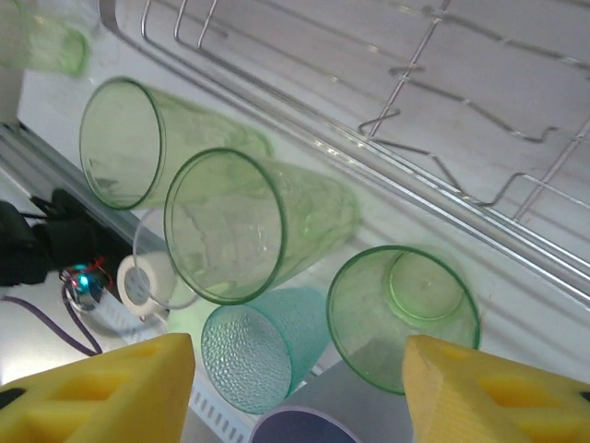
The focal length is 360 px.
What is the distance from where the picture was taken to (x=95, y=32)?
444mm

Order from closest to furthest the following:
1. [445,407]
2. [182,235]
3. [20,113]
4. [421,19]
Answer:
[445,407] → [182,235] → [421,19] → [20,113]

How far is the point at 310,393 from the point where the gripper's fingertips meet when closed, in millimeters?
128

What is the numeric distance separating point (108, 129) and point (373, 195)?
0.652 feet

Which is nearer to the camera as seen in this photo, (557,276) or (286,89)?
(557,276)

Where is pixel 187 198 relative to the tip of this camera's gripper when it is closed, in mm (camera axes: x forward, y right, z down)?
(123, -65, -47)

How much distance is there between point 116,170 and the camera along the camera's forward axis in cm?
24.4

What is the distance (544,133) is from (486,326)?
0.136 meters

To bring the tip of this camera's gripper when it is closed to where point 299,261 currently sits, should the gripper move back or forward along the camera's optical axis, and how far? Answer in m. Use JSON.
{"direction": "forward", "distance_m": 0.108}

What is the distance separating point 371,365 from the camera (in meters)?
0.215

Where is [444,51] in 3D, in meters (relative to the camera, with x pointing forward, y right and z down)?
(0.255, 0.108, -0.121)

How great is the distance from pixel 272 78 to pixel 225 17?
3.32 inches

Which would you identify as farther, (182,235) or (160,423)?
(182,235)

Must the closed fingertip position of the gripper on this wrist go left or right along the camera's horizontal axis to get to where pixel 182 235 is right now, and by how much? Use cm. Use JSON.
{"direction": "left", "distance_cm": 6.8}

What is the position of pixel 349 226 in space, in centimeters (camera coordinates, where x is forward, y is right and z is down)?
(29.1, 4.5, 0.4)

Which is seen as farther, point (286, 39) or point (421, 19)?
point (286, 39)

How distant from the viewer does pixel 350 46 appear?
28.8cm

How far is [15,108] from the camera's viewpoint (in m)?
0.597

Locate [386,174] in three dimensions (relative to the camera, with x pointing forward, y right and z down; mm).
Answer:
(283, 73, -36)

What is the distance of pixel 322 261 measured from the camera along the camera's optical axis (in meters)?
0.317

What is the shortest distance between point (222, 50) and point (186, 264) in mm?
238

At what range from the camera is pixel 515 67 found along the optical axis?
0.235 meters

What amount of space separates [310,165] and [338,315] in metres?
0.140

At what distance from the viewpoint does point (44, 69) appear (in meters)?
0.436

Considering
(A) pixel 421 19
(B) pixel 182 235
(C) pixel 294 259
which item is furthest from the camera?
(A) pixel 421 19

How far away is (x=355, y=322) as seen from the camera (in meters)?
0.237

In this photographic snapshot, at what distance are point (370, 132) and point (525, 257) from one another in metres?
0.141
